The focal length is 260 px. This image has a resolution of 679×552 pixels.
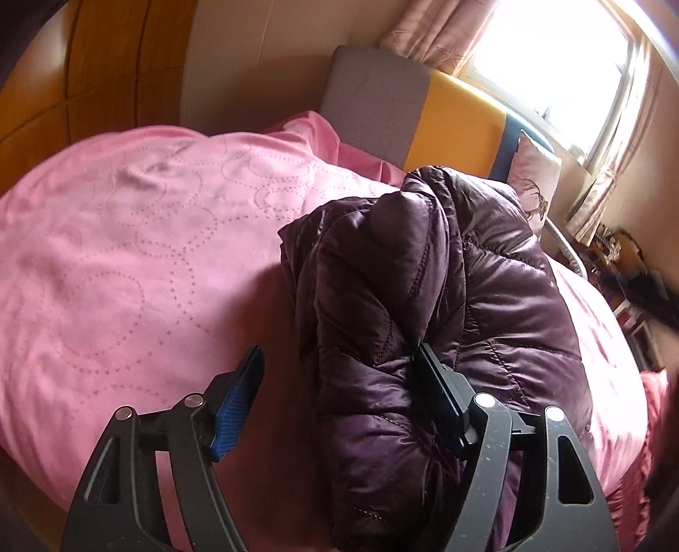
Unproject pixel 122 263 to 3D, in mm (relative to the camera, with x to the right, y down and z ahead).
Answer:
(-219, -22, 197)

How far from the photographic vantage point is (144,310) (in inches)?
6.92

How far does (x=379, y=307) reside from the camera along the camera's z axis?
11.3 centimetres

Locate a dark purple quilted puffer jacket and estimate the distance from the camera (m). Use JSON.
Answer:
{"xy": [424, 306], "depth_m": 0.114}

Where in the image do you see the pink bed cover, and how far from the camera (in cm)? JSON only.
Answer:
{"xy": [127, 263], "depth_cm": 19.9}

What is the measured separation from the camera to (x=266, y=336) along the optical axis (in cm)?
19.8

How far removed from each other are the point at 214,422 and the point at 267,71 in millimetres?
1448

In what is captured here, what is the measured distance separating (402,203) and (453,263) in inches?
2.22

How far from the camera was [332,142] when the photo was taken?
0.86m

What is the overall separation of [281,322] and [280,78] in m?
1.32

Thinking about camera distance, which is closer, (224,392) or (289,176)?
(224,392)

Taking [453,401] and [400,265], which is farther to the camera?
[400,265]

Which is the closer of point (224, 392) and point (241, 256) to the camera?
point (224, 392)

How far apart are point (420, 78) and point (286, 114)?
2.196 feet

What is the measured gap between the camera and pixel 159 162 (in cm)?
33.1

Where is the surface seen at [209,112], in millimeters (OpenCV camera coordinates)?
(-723, -950, 1087)

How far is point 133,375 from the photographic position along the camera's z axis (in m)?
0.14

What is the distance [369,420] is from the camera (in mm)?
94

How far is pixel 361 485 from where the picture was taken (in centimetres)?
7.7

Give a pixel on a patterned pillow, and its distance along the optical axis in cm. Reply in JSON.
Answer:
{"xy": [535, 187], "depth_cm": 86.3}
